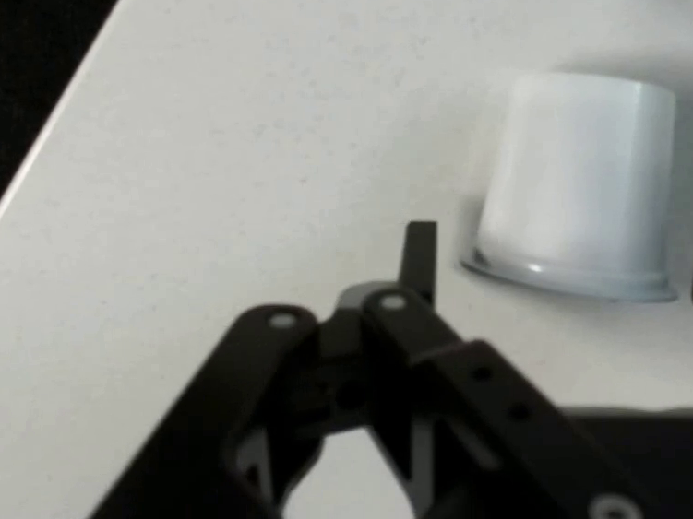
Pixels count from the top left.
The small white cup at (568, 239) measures 40 millimeters across.
